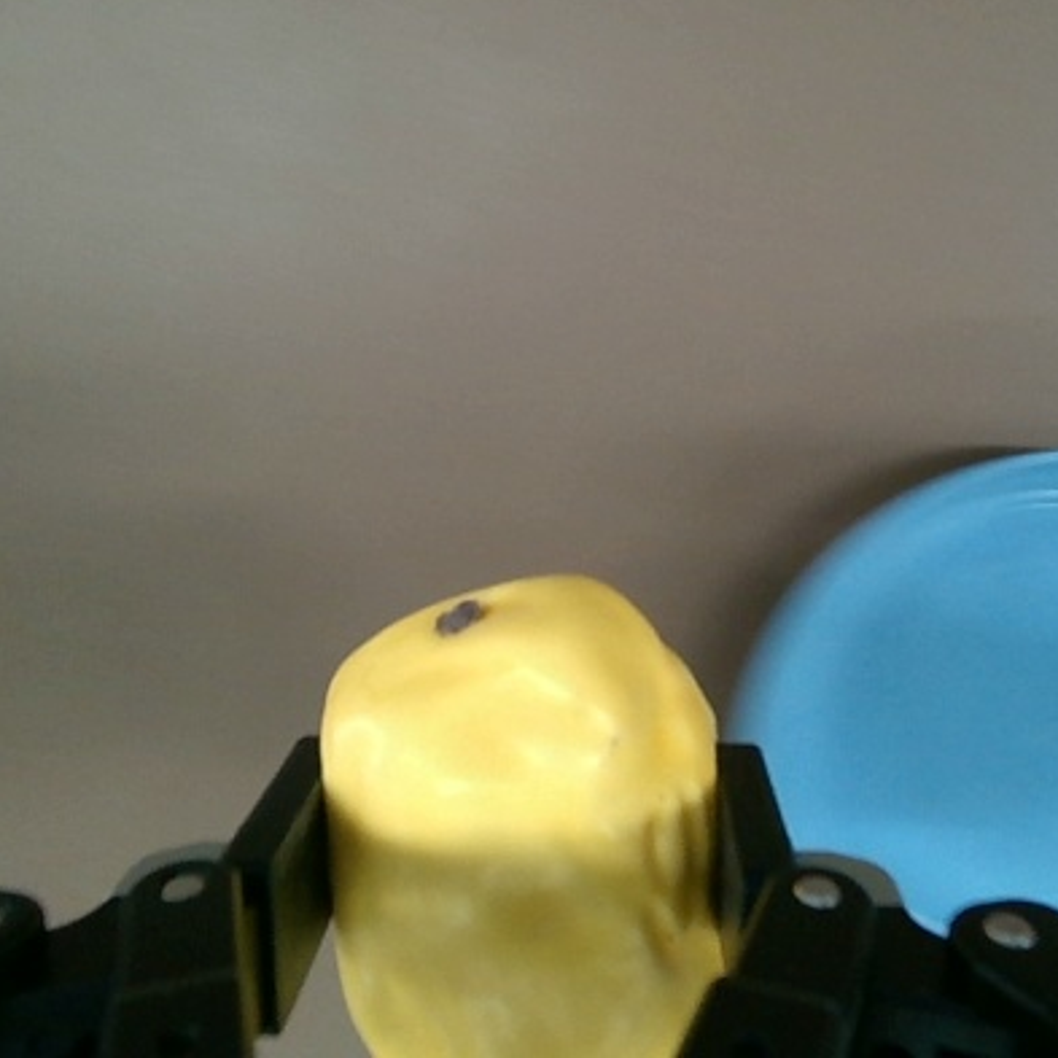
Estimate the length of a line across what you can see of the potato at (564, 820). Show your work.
True span ≈ 5.3 cm
Edge pixels: (328, 841), (717, 807)
Span in the image = sqrt((717 - 328)^2 + (841 - 807)^2) = 390 px
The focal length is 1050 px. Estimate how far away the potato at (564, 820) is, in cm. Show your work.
Distance = focal length * true span / span in the image = 1050 * 5.3 / 390 = 14.3 cm
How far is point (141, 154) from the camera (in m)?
0.330
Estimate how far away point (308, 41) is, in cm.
32.2
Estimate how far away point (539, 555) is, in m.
0.341
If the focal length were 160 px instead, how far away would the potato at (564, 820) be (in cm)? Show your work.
Distance = focal length * true span / span in the image = 160 * 5.3 / 390 = 2.2 cm
